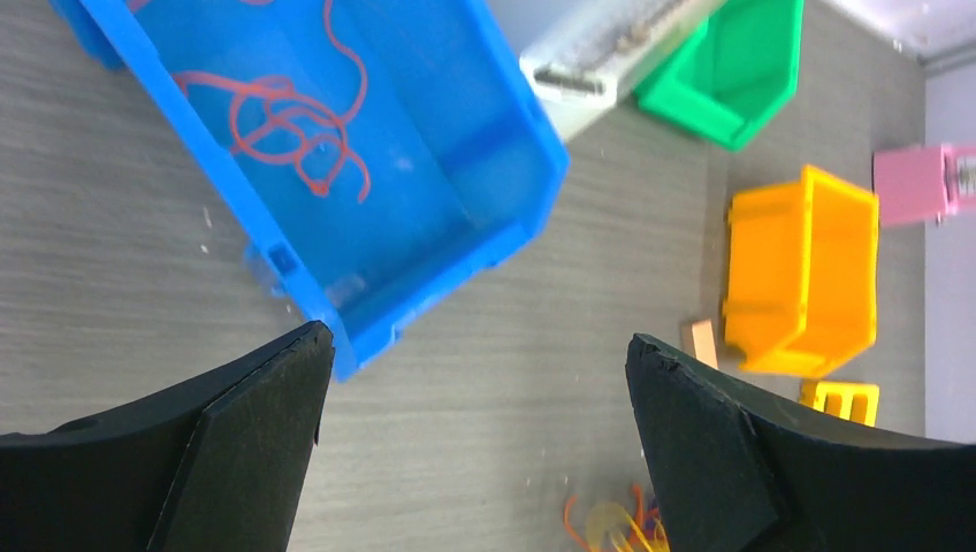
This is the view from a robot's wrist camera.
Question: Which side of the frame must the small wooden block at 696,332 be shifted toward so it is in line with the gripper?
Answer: left

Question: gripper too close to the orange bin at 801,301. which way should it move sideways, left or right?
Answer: left

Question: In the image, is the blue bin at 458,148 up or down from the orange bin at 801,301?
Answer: up

